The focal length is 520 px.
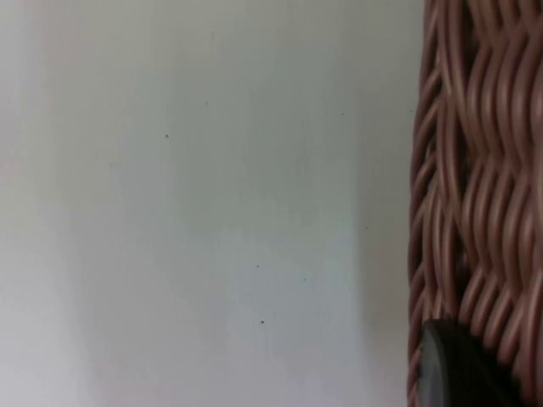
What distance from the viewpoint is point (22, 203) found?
0.628ft

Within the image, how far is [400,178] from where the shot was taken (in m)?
0.256

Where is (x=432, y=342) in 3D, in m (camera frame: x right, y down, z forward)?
(0.038, 0.031, 0.127)

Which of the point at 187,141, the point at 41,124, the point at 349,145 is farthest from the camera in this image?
the point at 349,145

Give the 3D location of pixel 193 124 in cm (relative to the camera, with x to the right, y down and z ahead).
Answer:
(-3.3, -3.6, 21.3)

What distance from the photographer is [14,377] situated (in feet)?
0.647

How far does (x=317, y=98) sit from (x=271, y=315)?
10.0 cm

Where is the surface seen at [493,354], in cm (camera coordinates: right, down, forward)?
(4.9, 3.2, 11.8)

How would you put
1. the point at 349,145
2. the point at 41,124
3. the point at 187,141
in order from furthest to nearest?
1. the point at 349,145
2. the point at 187,141
3. the point at 41,124

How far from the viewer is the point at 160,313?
21.6cm

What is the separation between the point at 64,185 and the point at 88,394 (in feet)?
0.274

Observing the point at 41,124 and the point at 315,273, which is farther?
the point at 315,273

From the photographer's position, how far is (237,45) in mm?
216

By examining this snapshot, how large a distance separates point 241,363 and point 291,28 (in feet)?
0.487

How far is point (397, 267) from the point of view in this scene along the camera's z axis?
261mm

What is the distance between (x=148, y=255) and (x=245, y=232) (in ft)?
0.138

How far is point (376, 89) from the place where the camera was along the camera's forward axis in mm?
245

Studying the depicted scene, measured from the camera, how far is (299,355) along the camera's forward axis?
244 mm

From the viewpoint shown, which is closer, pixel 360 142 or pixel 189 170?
pixel 189 170

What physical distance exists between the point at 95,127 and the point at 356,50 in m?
0.120

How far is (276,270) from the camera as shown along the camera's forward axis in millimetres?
235
